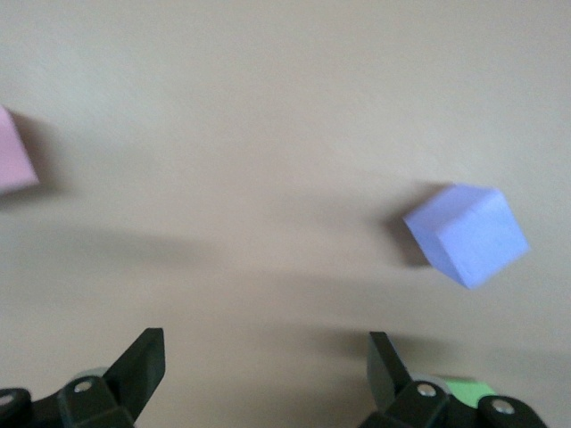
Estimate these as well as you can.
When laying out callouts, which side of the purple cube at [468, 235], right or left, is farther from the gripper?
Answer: Right.
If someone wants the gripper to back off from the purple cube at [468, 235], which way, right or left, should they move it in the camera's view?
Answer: Left.
